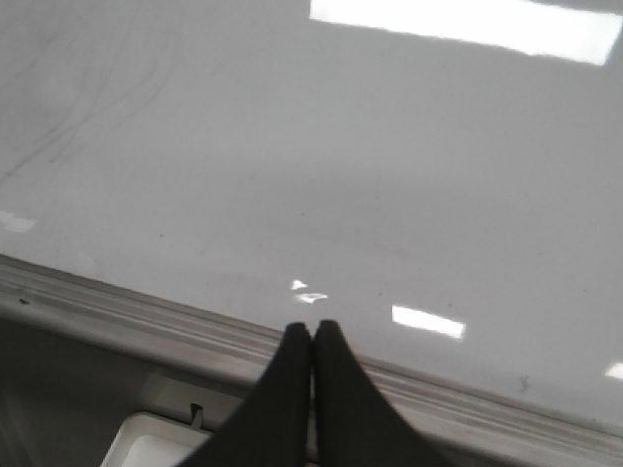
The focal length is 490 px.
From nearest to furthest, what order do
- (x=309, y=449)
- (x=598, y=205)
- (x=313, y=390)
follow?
(x=313, y=390) → (x=598, y=205) → (x=309, y=449)

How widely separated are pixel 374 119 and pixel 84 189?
0.347 feet

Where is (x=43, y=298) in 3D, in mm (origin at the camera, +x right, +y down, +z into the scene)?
(-91, 22, 170)

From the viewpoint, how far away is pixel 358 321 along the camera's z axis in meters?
0.17

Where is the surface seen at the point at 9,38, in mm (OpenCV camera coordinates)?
(-111, -72, 183)

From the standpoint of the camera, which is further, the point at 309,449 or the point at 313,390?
the point at 309,449

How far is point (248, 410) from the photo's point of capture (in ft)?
0.26

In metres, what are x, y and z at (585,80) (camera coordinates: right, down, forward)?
(0.092, -0.051, 0.165)

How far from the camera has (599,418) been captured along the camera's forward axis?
6.23 inches

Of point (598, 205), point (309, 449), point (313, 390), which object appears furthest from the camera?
point (309, 449)

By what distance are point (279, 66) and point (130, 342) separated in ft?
0.35

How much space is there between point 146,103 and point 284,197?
0.06 metres

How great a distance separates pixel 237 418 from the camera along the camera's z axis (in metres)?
0.08

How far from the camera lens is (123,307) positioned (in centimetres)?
16.9

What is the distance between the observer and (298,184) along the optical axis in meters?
0.17

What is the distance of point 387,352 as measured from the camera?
0.17 metres

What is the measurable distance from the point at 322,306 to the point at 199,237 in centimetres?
4.9

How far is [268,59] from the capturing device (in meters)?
0.17

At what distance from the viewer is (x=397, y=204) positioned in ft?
0.55

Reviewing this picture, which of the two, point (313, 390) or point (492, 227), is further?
point (492, 227)

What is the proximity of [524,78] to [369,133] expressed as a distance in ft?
0.18

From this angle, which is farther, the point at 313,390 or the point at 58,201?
the point at 58,201

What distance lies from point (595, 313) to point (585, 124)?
6.2 cm
